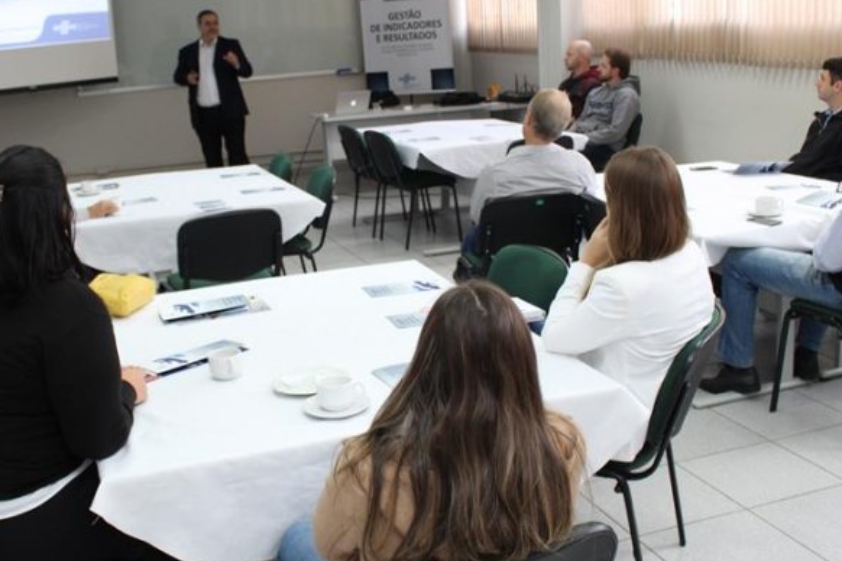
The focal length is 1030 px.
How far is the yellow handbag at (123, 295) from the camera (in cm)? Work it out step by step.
Edges: (88, 285), (158, 285)
Actual size ≈ 20.6 cm
Size in the image = 158 - 88 = 70 px
Distance = focal length × actual size / size in the image = 1030 × 20.6 / 70 = 303.1 cm
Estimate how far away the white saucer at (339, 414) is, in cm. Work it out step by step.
Edges: (302, 409), (365, 412)
Actual size ≈ 13.4 cm
Size in the image = √((365 - 302)² + (412 - 409)²) = 63 px
Distance = focal length × actual size / size in the image = 1030 × 13.4 / 63 = 219.1 cm
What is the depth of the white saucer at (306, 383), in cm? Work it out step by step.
Edges: (271, 388), (349, 375)
Actual size ≈ 18.2 cm
Size in the image = √((349 - 271)² + (388 - 375)²) = 79 px
Distance = focal length × actual size / size in the image = 1030 × 18.2 / 79 = 237.3 cm
